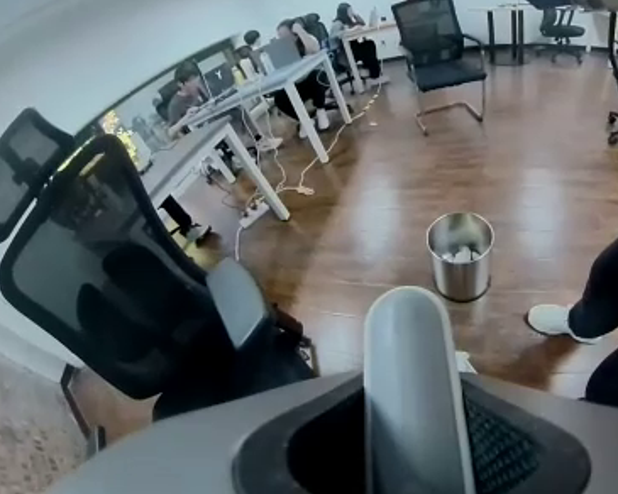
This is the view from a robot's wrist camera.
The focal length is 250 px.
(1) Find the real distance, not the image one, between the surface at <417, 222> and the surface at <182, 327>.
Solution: 109.5 centimetres
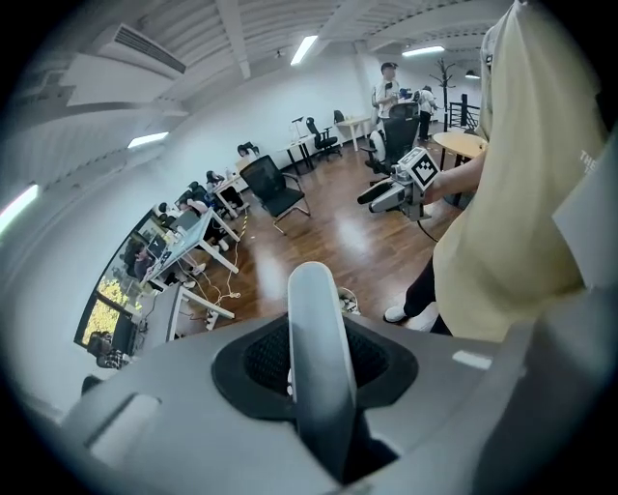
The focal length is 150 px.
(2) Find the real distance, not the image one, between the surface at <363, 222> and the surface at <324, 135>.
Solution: 292.1 centimetres
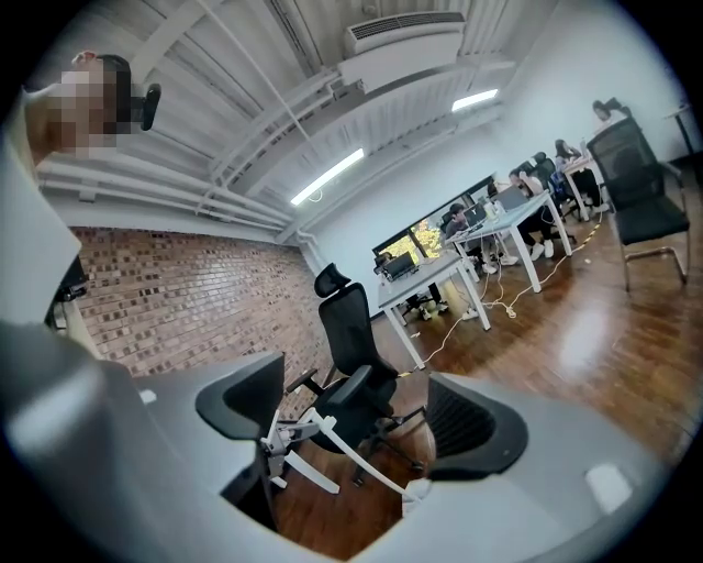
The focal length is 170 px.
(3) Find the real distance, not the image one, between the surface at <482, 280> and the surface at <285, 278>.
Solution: 297.8 centimetres
